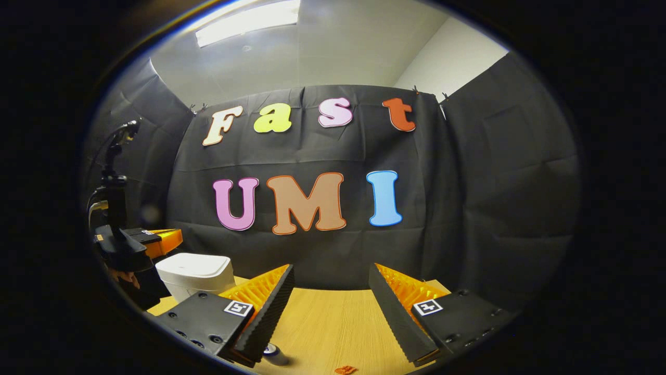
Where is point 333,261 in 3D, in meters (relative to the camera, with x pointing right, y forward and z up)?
(0.032, 0.735, -0.294)

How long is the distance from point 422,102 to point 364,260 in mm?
1126

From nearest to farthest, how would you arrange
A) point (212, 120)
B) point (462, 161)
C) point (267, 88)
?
point (462, 161) < point (212, 120) < point (267, 88)

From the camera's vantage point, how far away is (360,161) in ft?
2.520

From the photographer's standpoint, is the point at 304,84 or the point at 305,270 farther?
the point at 304,84

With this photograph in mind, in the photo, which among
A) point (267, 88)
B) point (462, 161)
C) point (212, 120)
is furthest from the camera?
point (267, 88)

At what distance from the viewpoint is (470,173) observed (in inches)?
25.58

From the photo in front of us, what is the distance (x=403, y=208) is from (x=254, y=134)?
895 mm

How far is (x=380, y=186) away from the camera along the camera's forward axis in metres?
0.746

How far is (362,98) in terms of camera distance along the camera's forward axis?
0.839m

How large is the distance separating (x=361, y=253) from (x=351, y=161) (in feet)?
1.570

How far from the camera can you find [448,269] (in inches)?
26.80

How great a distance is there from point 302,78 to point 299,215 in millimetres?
2100

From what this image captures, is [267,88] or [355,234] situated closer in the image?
[355,234]

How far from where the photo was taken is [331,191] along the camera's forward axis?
0.757 meters

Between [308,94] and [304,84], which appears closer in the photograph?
[308,94]

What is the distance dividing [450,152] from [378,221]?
2.047 feet

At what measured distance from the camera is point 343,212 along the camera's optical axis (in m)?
0.748

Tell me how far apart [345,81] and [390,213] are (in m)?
2.047

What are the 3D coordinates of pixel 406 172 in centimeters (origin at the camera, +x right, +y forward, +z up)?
(38.0, 74.8, 16.9)

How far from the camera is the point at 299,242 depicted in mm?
753

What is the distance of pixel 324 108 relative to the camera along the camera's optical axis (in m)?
0.825

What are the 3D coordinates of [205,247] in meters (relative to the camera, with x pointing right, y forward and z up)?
(-0.673, 0.745, -0.277)
